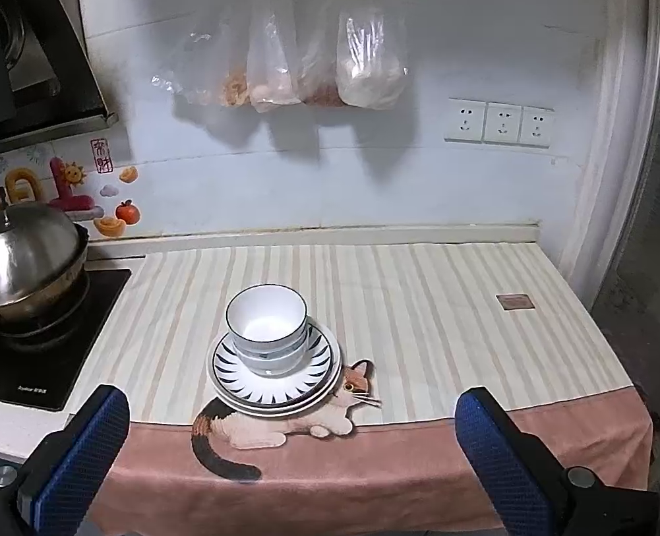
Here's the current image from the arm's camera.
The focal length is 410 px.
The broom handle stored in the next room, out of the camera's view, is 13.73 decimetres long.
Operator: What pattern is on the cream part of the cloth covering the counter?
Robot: Beige and cream stripes
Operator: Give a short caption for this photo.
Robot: Stacked dishes on a kitchen counter
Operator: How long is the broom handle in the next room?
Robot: The broom handle is 13.73 decimetres long.
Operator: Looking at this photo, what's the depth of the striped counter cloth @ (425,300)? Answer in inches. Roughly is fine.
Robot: 30 in
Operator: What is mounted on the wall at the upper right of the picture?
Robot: It is a row of three white electrical sockets.
